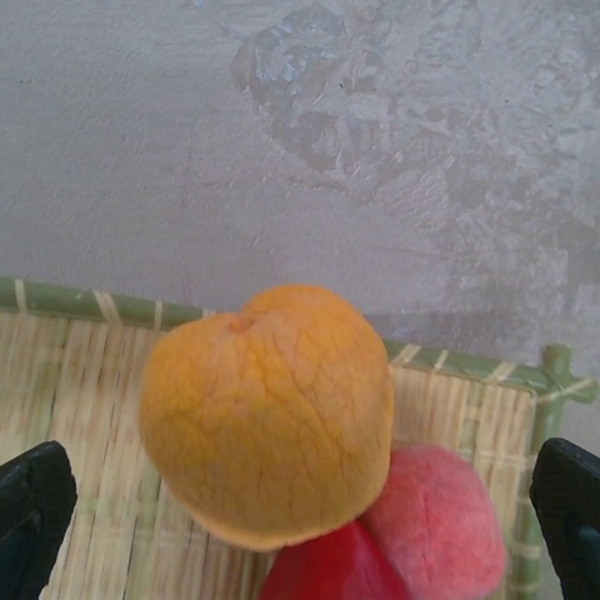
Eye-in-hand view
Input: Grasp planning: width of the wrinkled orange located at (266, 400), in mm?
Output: About 56 millimeters.
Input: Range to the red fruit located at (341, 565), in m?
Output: About 0.119 meters.
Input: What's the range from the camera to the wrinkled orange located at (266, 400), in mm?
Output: About 99 millimeters.
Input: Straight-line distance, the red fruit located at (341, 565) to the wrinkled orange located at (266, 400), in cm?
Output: About 5.2 centimeters.
